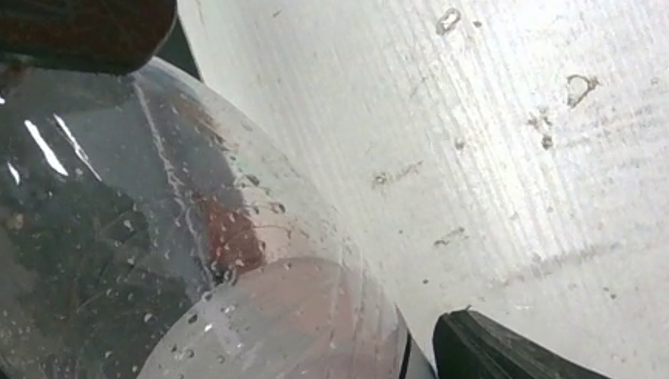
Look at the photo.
How much distance separates the camera from the point at 515,181, in mm?
=> Depth: 286 mm.
How far back from the lens is the point at 20,159, in mm?
=> I'd estimate 79 mm.
Which of the point at 307,313 or the point at 580,310 is the shorter distance from the camera?
=> The closer one is the point at 307,313.
How far away does the point at 540,204 sit from the point where this was shot, in mm?
=> 285 mm, roughly.
how far is the point at 515,181 from the point at 474,231 in real life
Answer in mm.
=> They're about 27 mm apart.
